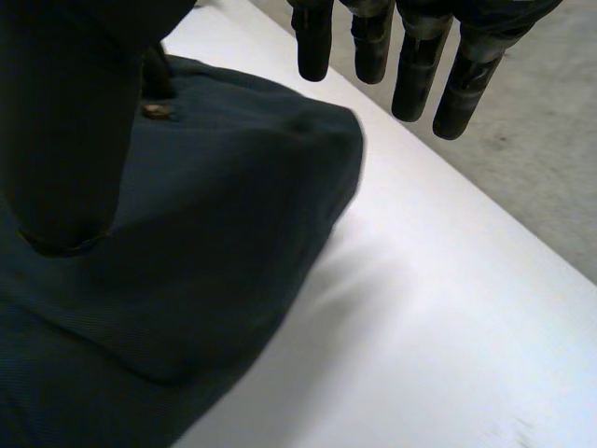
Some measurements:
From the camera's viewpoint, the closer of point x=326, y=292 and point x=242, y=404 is point x=242, y=404.
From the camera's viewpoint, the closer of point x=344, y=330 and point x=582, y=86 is point x=344, y=330.
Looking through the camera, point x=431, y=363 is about 25.1 centimetres away.
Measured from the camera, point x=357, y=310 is 25.7 centimetres away.
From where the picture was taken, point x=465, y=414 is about 23.1 centimetres away.
